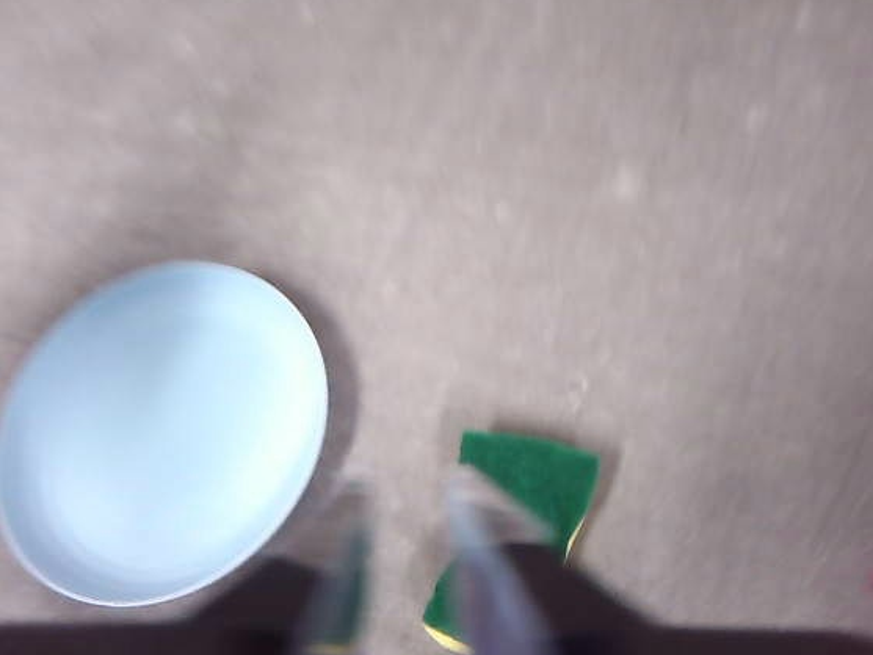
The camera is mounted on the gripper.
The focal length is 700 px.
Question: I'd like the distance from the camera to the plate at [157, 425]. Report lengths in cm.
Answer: 42.1 centimetres

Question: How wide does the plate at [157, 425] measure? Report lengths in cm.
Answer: 20.0 centimetres

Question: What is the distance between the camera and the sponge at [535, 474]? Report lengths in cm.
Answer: 33.4 centimetres

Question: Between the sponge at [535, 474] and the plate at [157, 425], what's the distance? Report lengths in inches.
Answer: 8.9 inches

